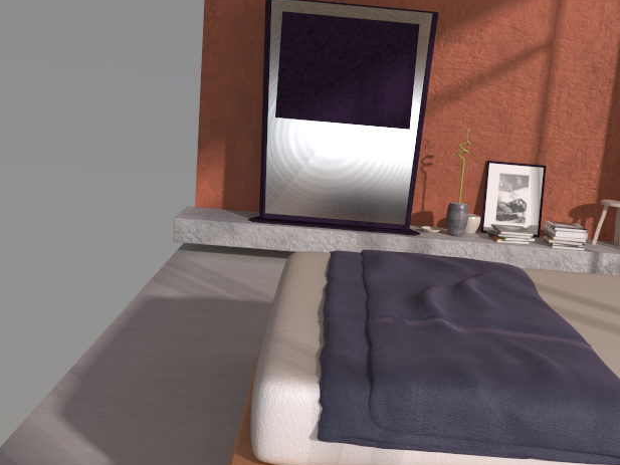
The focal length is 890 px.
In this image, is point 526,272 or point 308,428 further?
point 526,272

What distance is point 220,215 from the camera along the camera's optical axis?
6693mm

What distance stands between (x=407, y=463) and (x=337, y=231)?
410cm

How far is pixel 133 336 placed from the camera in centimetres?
449

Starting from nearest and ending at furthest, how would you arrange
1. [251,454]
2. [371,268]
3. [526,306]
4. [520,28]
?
[251,454] < [526,306] < [371,268] < [520,28]

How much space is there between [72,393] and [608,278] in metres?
2.39

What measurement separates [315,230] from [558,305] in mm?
3183

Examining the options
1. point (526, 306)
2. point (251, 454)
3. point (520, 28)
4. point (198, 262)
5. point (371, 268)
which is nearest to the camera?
point (251, 454)

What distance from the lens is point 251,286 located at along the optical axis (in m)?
5.72

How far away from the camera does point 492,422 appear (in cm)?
230

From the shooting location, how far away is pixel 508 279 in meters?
3.67

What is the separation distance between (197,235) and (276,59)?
137cm

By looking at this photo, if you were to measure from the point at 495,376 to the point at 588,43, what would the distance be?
494 cm

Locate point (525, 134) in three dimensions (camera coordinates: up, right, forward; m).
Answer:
(0.76, 1.66, 6.83)

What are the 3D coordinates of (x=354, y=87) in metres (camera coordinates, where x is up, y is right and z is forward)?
(1.02, 0.32, 6.39)

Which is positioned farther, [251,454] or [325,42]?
[325,42]

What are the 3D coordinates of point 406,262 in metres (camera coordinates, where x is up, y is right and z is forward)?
(-0.13, 0.41, 3.81)

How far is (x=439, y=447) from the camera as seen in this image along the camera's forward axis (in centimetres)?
233

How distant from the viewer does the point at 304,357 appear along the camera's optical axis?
8.38 feet

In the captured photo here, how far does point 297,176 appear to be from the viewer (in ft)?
21.2

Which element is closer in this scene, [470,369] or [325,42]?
[470,369]

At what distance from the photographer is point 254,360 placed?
4268 mm

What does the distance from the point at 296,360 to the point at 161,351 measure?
75.3 inches
